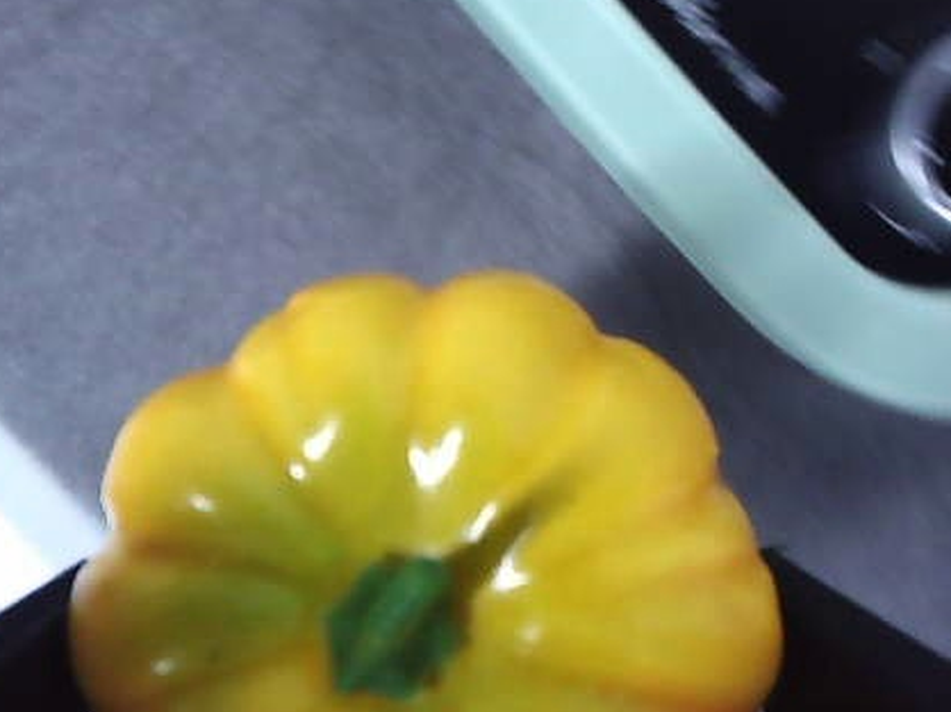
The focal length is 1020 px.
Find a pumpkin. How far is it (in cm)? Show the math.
Pixel: (431, 576)
Edges: (76, 583), (772, 583)
Size in the image = 772 - 76 = 696 px
Physical size: about 6.7 cm
Distance from the camera = focal length * physical size / size in the image = 1020 * 6.7 / 696 = 9.8 cm
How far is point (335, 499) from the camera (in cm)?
9.6
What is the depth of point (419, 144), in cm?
23.7
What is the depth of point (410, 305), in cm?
10.6
